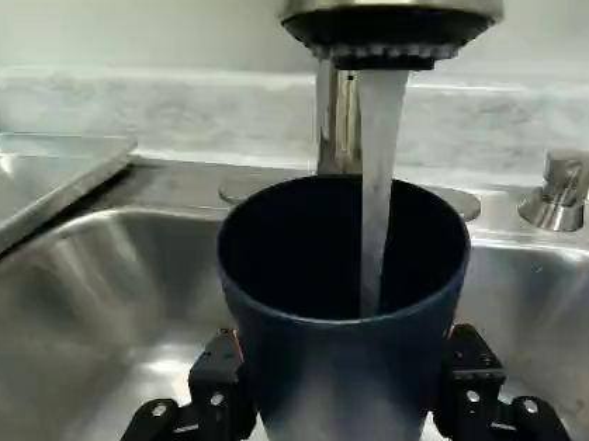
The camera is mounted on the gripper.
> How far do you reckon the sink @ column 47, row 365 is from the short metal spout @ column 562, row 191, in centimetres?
The vector from the sink @ column 47, row 365 to the short metal spout @ column 562, row 191 has a length of 49.0cm.
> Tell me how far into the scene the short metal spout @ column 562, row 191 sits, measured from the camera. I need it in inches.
Measured from the camera, the short metal spout @ column 562, row 191 is 10.1in away.
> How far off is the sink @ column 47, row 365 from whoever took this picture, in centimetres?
Seen from the camera, the sink @ column 47, row 365 lies at a depth of 33.5cm.
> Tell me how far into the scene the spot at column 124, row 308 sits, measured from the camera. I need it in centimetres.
Relative to the camera, the spot at column 124, row 308 sits at a depth of 39.2cm.
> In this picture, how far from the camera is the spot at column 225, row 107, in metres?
The spot at column 225, row 107 lies at roughly 0.411m from the camera.
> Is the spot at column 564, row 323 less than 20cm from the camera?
No
